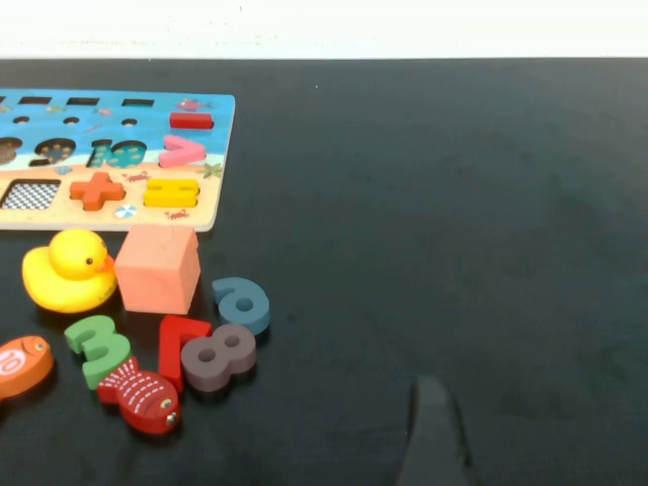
Prompt: please estimate depth for the spot at pixel <416, 470>
Measure in meters. A rough figure will do.
Response: 0.08 m

